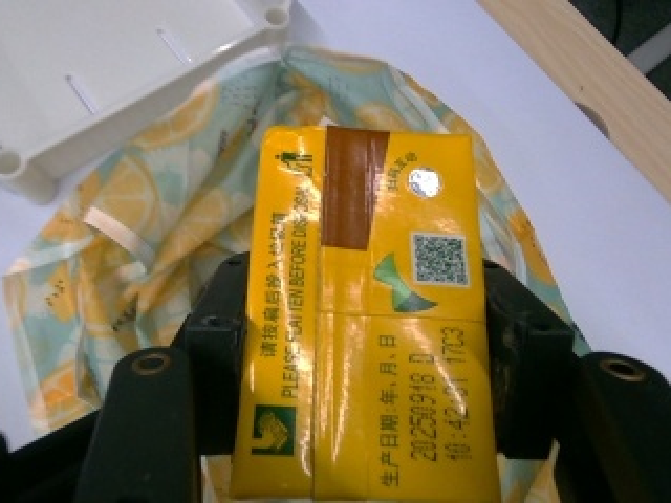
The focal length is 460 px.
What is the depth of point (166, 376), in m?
0.065
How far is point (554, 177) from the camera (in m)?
0.292
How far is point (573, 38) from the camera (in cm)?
35.3
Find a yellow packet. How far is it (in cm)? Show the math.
Location: (365, 411)
Edge pixels: (248, 312), (483, 316)
Apparent size = √((483 - 248)² + (316 - 312)²) = 235 px
Actual size ≈ 4.0 cm
Distance = focal length · actual size / apparent size = 460 · 4.0 / 235 = 7.8 cm
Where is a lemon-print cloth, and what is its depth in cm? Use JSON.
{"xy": [110, 273], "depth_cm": 20.6}
